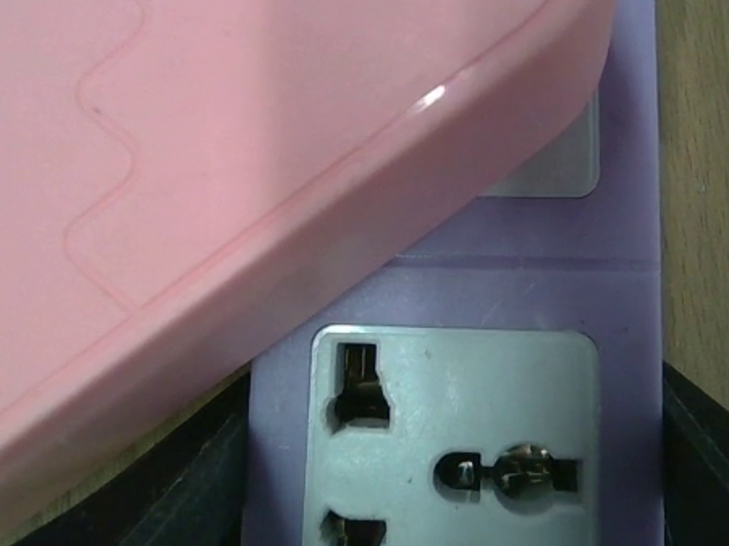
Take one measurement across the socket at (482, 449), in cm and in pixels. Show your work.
Physical size ≈ 3.4 cm
Edges: (307, 447), (596, 451)
Size in pixels = √((596 - 307)² + (451 - 447)²) = 289 px
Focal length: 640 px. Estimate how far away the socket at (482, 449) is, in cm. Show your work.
Distance from the camera = focal length × physical size / size in pixels = 640 × 3.4 / 289 = 7.5 cm
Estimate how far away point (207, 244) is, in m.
0.049
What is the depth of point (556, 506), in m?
0.071
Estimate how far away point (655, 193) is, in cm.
7.8
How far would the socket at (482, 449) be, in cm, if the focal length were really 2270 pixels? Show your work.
Distance from the camera = focal length × physical size / size in pixels = 2270 × 3.4 / 289 = 26.7 cm
